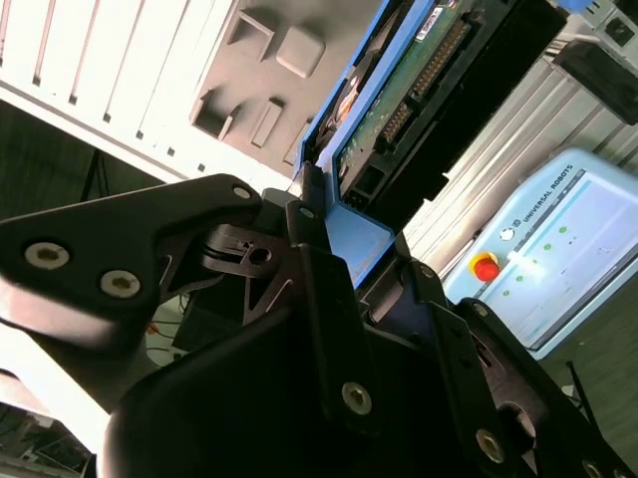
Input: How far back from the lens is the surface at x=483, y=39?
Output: ~0.109 metres
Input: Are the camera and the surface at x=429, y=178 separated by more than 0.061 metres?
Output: yes
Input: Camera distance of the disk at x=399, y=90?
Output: ~0.129 metres
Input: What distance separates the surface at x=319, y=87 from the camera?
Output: ~0.426 metres
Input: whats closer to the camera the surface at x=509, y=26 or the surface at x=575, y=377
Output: the surface at x=509, y=26
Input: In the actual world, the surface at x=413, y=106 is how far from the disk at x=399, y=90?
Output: ~0.012 metres
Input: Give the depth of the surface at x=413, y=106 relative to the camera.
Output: ~0.121 metres
